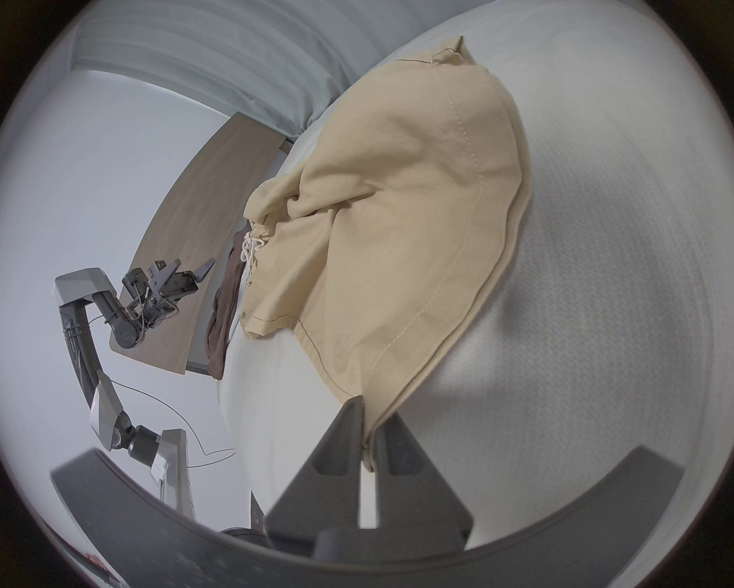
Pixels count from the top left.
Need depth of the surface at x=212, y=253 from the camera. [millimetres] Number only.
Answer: 781
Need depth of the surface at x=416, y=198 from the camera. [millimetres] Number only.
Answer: 108
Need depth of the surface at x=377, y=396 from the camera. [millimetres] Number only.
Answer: 77
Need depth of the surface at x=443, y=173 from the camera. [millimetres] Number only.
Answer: 87
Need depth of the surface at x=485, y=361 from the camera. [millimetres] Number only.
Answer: 64
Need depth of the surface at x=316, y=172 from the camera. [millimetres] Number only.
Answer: 143
